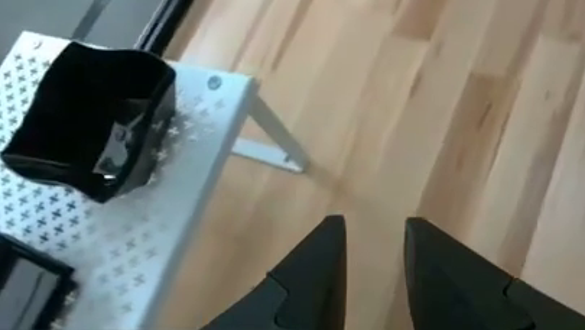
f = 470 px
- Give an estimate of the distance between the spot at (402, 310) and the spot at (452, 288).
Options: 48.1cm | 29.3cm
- 29.3cm
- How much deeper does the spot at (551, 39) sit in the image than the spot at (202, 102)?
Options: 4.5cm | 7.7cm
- 7.7cm
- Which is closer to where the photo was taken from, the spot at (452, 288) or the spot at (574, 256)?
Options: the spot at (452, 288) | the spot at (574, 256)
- the spot at (452, 288)
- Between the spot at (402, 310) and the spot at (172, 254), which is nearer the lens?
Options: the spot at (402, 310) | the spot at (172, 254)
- the spot at (172, 254)
